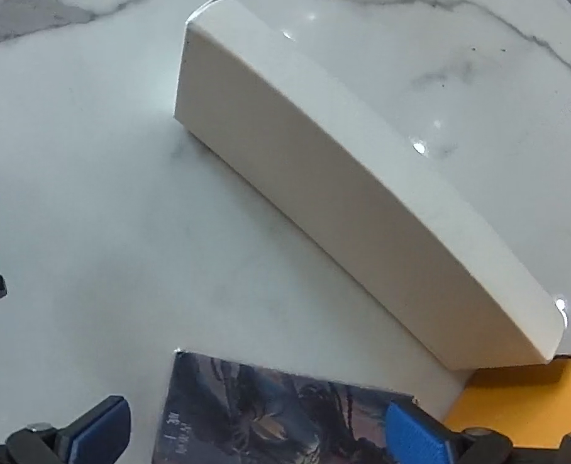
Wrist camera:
Query: The point at (379, 373) is less than 30 centimetres from camera, true?
Result: yes
Query: In this image, is the point at (206, 248) over 43 centimetres away from the camera?
Result: no
Query: What distance is the point at (378, 258) from the camera at?
Result: roughly 15.6 centimetres
Query: Which is farther out, the point at (429, 374) or the point at (453, 95)?
Result: the point at (453, 95)
Query: how far the point at (206, 248) from the point at (296, 291)
Result: roughly 3.7 centimetres
Query: From this vantage point, how far off is the point at (296, 291)?
Result: roughly 17.6 centimetres
